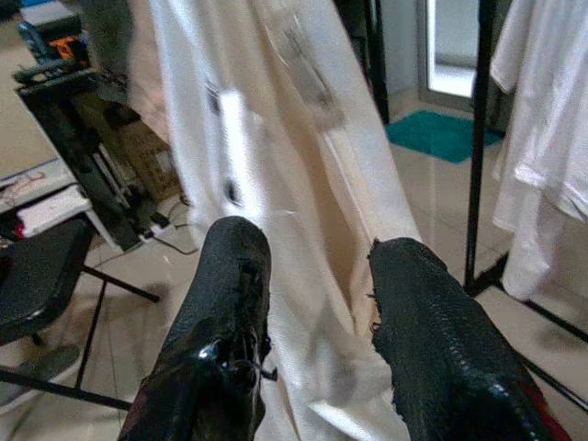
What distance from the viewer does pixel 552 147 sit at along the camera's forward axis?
1.490 feet

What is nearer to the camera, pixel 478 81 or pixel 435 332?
pixel 435 332

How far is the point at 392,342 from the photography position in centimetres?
7.7

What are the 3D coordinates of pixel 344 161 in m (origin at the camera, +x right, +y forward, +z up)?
(0.026, 0.189, 0.029)

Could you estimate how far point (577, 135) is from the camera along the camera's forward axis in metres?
0.440

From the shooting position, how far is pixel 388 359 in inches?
3.13

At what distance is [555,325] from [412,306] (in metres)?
0.999

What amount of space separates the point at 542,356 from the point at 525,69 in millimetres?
609

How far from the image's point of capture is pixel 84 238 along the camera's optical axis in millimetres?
968

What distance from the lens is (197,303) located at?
0.219 feet

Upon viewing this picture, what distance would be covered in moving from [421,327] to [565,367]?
0.950 m

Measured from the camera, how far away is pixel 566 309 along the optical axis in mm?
873

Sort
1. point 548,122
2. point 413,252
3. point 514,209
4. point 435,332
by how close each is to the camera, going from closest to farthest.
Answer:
1. point 435,332
2. point 413,252
3. point 548,122
4. point 514,209

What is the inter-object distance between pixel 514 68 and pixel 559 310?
1.921 ft

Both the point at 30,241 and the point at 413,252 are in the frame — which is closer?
the point at 413,252

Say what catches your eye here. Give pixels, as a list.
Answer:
- hanging white shirt [276,146]

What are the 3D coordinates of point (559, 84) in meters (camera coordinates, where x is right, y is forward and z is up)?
(0.310, 0.432, 0.155)

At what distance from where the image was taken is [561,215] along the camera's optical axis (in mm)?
528
